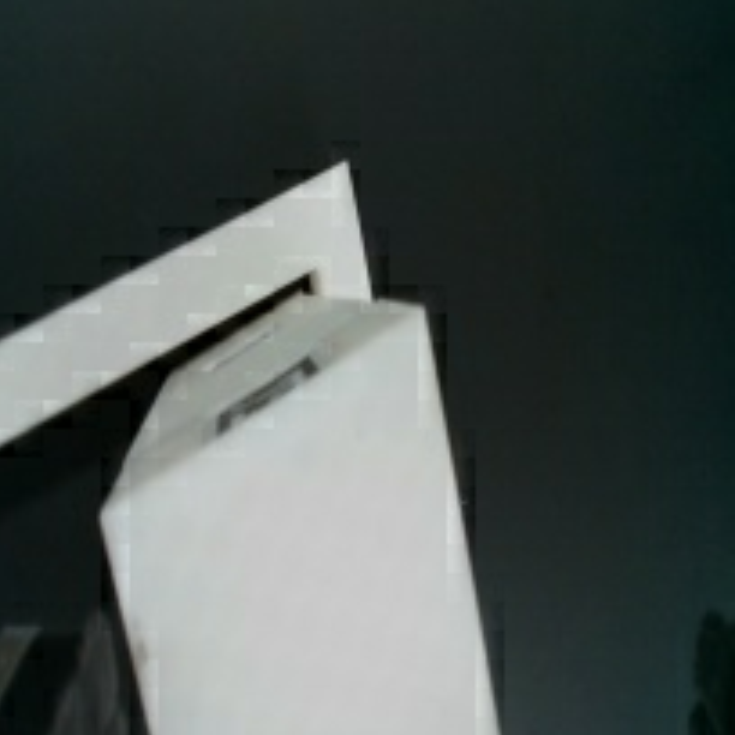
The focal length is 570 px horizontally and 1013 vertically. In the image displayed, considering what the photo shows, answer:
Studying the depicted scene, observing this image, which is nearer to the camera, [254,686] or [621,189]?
[254,686]

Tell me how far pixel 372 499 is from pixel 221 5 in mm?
198

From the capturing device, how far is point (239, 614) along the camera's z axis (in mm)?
91

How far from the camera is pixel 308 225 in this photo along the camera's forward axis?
0.231m

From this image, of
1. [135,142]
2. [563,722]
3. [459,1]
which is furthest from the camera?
[563,722]

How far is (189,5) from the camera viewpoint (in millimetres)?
245

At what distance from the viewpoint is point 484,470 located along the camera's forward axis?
0.291 meters

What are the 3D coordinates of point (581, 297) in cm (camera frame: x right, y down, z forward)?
(11.3, -2.1, 30.1)

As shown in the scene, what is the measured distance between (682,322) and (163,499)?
1.020 feet

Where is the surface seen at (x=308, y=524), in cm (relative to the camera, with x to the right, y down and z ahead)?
(-0.9, 1.4, 9.0)

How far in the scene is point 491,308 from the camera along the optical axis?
289mm

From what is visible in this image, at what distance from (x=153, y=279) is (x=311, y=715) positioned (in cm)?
15.2

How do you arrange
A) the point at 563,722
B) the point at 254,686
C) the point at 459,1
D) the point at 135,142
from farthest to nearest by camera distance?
the point at 563,722 > the point at 459,1 > the point at 135,142 > the point at 254,686

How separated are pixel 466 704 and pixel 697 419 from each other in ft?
0.934

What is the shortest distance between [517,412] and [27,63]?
9.42 inches

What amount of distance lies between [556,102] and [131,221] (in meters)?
0.208

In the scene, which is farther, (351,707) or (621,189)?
(621,189)

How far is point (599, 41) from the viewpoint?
0.298 m

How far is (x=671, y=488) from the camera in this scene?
1.055ft

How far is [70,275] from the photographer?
0.782ft

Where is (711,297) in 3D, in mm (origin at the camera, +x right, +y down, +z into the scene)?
(194, -22, 323)

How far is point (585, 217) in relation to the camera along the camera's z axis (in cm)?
30.0

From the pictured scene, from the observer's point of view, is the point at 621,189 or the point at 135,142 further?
the point at 621,189
